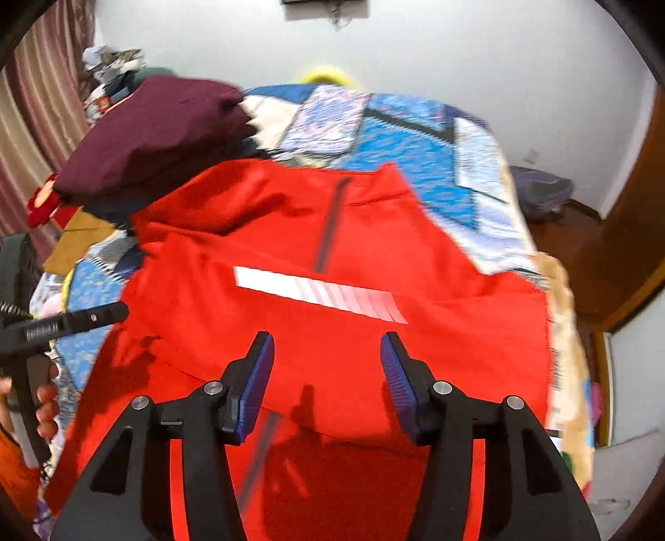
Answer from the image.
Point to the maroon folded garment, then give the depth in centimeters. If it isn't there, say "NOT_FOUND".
(x=154, y=133), 20.7 centimeters

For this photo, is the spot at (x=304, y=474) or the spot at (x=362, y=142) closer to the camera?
The spot at (x=304, y=474).

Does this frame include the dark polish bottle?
No.

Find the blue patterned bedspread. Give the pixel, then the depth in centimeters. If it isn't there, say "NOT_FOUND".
(x=416, y=137), 47.8 centimeters

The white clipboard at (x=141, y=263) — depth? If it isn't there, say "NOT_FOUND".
NOT_FOUND

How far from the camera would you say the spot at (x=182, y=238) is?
~27.0 centimeters.

